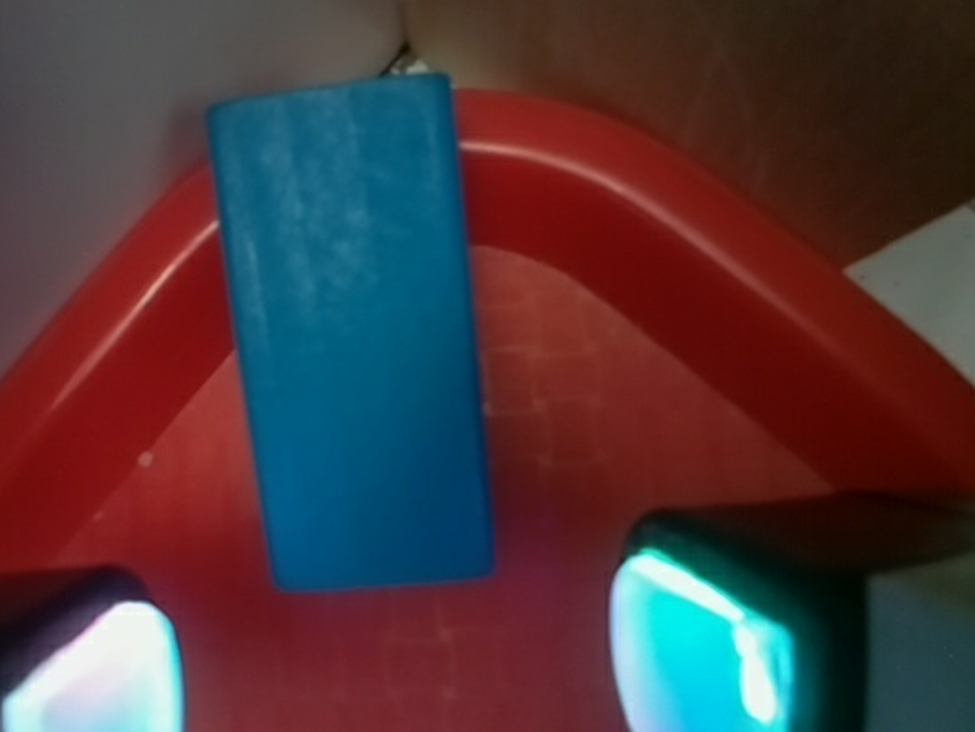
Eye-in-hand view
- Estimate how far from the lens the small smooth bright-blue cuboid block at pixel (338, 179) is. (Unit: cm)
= 7.2
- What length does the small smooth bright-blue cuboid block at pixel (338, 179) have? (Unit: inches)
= 2.4
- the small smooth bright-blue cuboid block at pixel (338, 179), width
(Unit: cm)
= 2.9
